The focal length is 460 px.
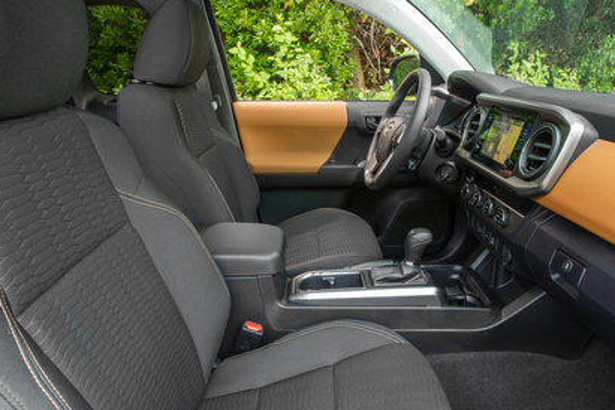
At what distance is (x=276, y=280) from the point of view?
1334mm

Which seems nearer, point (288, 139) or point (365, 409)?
point (365, 409)

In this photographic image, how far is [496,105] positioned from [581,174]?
0.50 metres

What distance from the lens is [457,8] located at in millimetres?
2071

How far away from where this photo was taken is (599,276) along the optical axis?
913 mm

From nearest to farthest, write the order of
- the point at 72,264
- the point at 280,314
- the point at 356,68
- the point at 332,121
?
1. the point at 72,264
2. the point at 280,314
3. the point at 332,121
4. the point at 356,68

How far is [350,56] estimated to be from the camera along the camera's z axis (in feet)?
11.4

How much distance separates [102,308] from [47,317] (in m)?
0.11

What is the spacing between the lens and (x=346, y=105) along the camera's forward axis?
2419 millimetres

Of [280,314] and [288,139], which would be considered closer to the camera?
[280,314]

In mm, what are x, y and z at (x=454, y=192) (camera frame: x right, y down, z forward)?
(567, -48, 1760)

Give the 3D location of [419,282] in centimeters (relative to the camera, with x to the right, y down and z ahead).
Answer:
(37, 25, 147)

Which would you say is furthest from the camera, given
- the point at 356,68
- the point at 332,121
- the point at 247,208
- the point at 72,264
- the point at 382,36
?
the point at 356,68

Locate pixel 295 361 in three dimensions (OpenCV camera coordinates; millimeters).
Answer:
(-26, 362, 1055)

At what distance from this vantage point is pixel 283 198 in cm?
246

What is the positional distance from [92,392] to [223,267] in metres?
0.68

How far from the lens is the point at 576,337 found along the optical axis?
4.56ft

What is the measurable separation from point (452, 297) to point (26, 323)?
1.19 m

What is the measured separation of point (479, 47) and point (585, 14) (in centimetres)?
43

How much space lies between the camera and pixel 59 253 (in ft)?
2.30

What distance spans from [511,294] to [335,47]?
251cm

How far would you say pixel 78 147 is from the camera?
84cm
